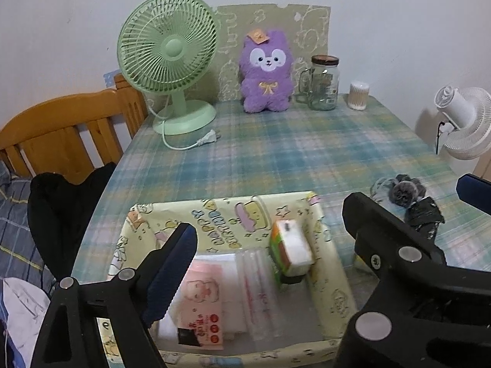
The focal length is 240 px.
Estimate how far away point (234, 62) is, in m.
0.617
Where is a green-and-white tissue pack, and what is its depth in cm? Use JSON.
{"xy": [291, 248], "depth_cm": 20.2}
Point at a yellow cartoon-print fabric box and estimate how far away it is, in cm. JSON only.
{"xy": [223, 211], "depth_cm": 22.8}
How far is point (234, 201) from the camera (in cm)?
22.6
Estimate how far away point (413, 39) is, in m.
0.645
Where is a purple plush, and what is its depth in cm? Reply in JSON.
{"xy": [266, 73], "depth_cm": 55.8}
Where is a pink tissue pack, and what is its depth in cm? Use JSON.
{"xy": [202, 300], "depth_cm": 19.2}
